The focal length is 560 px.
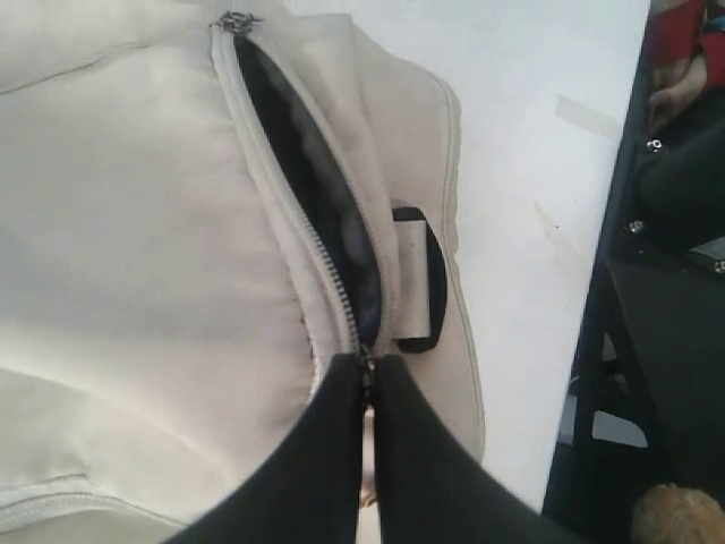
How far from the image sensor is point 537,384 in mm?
355

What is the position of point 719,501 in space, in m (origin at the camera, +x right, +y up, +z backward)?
(0.259, -0.183, -0.404)

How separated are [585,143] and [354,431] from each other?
1.320ft

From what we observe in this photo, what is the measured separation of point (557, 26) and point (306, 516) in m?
0.491

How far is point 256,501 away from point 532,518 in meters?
0.032

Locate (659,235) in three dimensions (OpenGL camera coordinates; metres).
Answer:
(0.211, 0.008, -0.397)

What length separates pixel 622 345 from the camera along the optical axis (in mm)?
417

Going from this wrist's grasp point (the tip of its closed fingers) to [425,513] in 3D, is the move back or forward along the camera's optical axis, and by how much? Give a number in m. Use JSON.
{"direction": "back", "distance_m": 0.054}

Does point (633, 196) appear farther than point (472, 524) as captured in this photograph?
Yes

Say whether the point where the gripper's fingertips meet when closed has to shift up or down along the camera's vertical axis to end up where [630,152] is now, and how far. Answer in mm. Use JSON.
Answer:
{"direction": "up", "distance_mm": 104}

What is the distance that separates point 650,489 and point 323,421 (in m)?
0.435

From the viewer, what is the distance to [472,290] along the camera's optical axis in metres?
0.369

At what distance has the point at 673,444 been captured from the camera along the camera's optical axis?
0.419 meters

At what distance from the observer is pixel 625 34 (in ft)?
1.589

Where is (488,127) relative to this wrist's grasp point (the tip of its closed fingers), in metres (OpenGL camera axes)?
(0.094, 0.121, -0.299)

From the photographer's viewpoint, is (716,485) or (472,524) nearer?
(472,524)

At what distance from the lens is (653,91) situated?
1.550 ft

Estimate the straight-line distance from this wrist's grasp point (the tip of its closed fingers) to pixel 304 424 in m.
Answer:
0.034

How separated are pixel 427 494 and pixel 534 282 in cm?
33.1

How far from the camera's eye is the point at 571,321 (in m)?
0.377

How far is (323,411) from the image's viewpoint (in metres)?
0.091

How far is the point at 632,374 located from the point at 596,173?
0.154 metres

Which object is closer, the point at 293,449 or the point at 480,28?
the point at 293,449

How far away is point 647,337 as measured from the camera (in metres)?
0.404

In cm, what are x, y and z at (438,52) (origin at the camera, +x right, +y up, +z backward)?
(6.1, 15.0, -43.4)
